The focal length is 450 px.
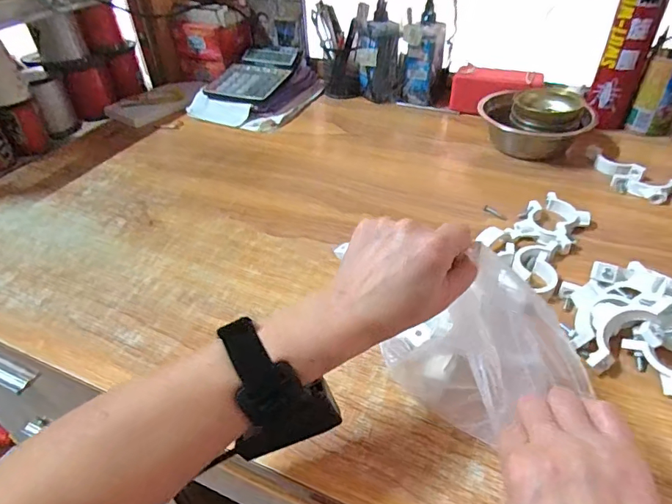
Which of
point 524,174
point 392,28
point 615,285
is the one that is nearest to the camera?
point 615,285

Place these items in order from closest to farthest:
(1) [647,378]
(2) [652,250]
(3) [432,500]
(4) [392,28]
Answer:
(3) [432,500], (1) [647,378], (2) [652,250], (4) [392,28]

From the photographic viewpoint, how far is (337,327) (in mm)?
280

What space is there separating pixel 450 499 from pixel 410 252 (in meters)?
0.188

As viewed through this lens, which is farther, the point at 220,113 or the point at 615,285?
the point at 220,113

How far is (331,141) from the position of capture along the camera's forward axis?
76.1cm

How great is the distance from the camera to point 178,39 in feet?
3.171

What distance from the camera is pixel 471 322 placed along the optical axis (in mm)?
323

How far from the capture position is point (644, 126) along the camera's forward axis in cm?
73.5

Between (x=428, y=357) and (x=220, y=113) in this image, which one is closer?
(x=428, y=357)

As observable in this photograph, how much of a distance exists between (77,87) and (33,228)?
1.206 feet

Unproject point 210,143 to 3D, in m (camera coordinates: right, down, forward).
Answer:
(-0.218, -0.187, 0.785)

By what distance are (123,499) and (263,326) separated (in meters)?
0.113

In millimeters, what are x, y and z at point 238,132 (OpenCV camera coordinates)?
(-173, -214, 809)

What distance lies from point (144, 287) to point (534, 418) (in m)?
0.415

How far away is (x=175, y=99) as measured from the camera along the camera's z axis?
36.19 inches

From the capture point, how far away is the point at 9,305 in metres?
0.494

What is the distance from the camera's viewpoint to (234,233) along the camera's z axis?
0.581 m

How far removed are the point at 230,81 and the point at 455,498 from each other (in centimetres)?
79.9

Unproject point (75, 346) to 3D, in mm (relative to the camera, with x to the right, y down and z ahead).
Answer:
(-258, 94, 448)

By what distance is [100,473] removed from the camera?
0.222m

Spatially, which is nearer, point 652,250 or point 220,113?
point 652,250

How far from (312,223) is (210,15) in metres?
0.562
